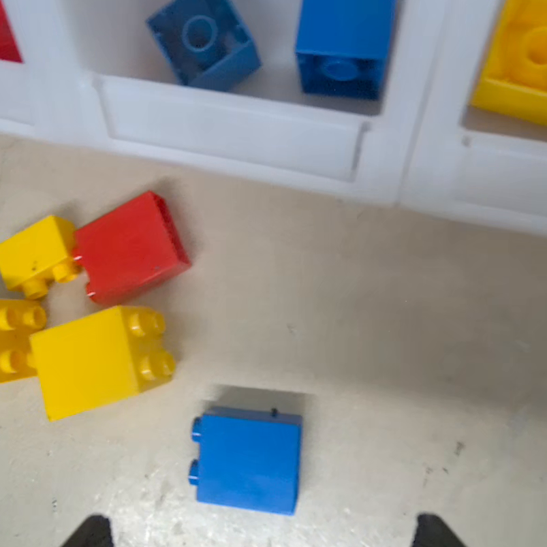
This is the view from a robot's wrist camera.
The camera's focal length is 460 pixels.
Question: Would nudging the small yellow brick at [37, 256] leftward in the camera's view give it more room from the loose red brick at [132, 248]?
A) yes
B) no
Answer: A)

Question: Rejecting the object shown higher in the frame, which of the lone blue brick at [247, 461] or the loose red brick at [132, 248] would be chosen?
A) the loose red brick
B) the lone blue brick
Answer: B)

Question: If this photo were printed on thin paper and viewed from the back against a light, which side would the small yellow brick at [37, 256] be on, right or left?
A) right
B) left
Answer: A)

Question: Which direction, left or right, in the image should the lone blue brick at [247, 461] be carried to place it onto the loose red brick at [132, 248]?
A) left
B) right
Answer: A)

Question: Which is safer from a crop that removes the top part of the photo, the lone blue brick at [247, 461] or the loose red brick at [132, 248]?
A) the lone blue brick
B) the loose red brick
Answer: A)

